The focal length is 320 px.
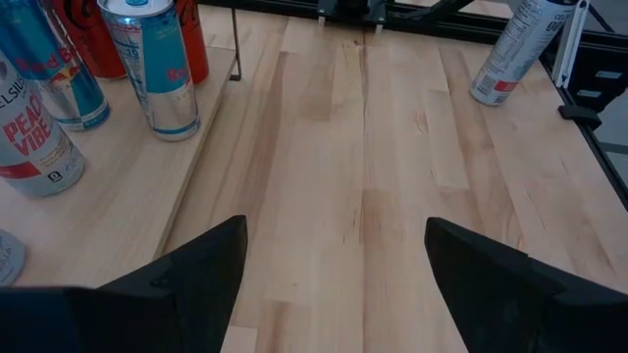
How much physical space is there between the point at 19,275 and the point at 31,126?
0.374 ft

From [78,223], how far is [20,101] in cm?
10.4

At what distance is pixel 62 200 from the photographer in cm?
28.0

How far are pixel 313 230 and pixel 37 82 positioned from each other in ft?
0.93

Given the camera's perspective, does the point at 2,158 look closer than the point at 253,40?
Yes

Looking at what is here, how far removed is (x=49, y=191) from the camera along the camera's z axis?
0.898ft

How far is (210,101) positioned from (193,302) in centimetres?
34.7

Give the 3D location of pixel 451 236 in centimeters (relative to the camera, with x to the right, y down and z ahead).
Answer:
(4.0, 1.7, 9.2)

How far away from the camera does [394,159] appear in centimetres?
40.8

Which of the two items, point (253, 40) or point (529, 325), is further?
point (253, 40)

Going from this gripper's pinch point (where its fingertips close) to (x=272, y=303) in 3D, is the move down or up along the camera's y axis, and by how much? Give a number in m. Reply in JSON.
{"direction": "down", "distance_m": 0.094}

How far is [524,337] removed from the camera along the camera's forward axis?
67 mm

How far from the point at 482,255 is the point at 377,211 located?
0.924 feet

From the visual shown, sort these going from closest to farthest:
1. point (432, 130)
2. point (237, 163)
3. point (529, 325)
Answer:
1. point (529, 325)
2. point (237, 163)
3. point (432, 130)

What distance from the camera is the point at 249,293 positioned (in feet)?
0.96

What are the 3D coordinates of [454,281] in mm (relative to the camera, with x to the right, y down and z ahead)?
(40, 30, 91)

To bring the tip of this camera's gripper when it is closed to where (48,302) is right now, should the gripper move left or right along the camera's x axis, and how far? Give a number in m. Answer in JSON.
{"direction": "left", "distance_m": 0.039}

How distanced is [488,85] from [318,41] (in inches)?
11.17

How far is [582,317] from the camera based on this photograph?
0.06 meters

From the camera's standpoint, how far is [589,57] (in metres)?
0.60

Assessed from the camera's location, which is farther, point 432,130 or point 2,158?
point 432,130

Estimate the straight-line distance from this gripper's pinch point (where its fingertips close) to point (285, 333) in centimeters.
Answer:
20.7

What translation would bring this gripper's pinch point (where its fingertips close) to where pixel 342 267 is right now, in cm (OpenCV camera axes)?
(1.6, 6.8, 20.8)

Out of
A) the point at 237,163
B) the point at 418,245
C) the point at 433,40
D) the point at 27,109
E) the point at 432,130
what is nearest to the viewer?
the point at 27,109

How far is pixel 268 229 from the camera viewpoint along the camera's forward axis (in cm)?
33.3

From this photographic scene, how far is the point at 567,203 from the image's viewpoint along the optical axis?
39.4 cm

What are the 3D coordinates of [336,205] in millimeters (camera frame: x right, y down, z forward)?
(22, 29, 359)
